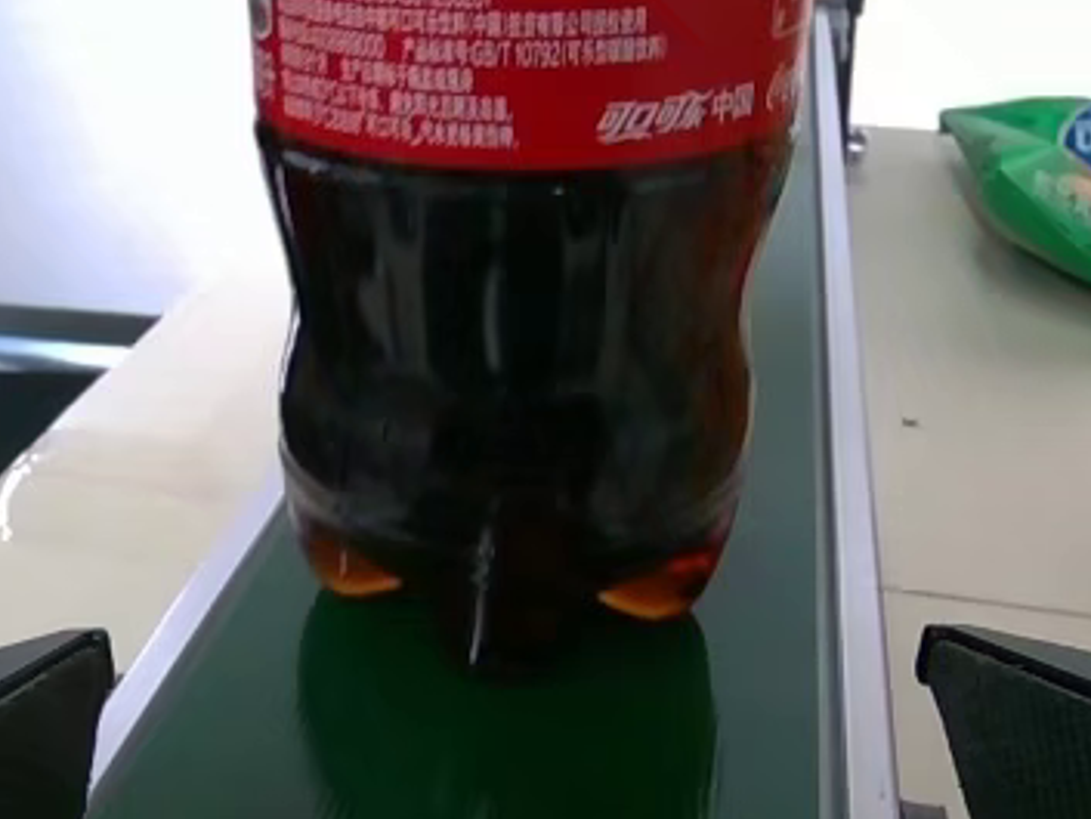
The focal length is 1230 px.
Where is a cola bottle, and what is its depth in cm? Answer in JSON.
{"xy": [526, 13], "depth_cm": 11.4}
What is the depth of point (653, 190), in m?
0.13
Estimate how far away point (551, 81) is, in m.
0.12
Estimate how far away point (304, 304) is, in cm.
14.5
